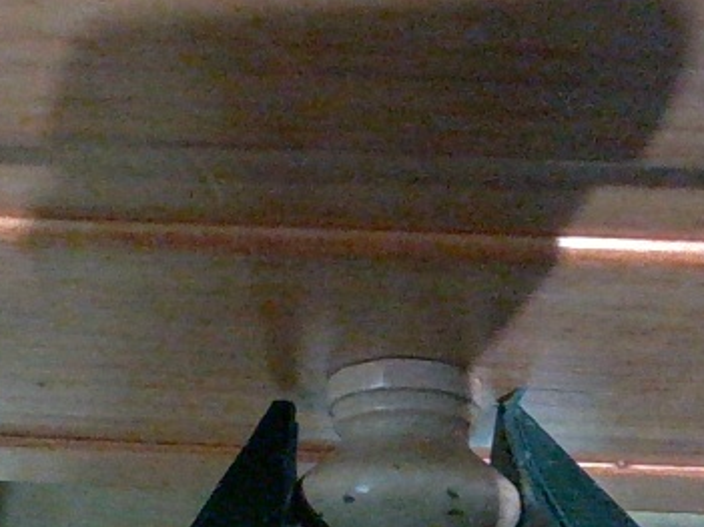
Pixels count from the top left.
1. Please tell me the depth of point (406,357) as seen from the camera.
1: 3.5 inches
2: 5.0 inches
1
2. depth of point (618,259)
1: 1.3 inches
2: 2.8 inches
2
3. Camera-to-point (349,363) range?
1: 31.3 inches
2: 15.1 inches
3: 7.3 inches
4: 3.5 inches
4
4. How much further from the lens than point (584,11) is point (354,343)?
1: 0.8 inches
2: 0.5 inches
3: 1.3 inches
3
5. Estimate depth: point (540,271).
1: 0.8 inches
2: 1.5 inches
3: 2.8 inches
3
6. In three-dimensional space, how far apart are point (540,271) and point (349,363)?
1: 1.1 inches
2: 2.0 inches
1
